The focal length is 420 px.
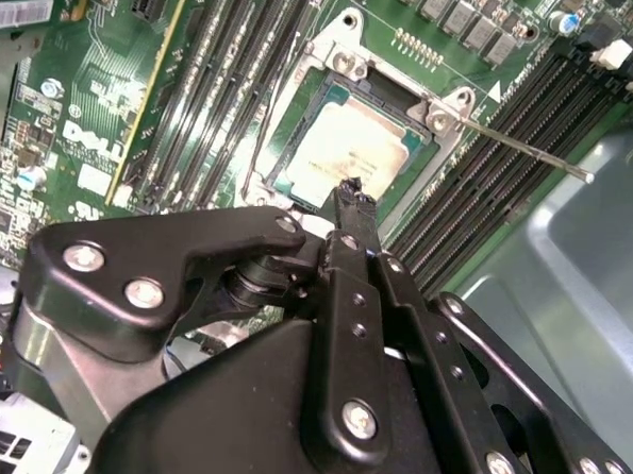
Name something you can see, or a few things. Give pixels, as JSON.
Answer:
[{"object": "thin metal locking lever", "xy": [519, 147]}]

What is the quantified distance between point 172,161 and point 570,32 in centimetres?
16.7

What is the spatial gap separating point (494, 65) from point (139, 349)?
165 millimetres

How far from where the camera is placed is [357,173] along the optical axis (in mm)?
183

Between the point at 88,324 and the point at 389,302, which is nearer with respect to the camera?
the point at 88,324

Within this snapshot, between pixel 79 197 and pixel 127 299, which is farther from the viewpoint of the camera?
pixel 79 197

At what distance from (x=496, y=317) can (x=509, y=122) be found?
0.286ft

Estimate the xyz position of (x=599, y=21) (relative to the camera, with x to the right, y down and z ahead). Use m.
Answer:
(0.101, -0.077, 0.148)

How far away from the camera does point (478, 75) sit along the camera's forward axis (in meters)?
0.168

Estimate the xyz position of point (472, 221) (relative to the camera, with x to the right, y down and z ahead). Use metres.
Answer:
(0.075, -0.007, 0.201)

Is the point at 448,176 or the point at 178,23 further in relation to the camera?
the point at 448,176

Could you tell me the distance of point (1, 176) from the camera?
0.193 meters

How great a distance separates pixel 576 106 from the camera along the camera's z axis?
0.562 ft

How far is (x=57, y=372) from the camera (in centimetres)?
6.6

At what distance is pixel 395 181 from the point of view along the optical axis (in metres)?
0.191

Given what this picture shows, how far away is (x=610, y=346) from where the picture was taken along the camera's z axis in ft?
0.465

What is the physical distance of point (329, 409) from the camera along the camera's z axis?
0.062 metres

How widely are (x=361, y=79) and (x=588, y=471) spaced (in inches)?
5.63
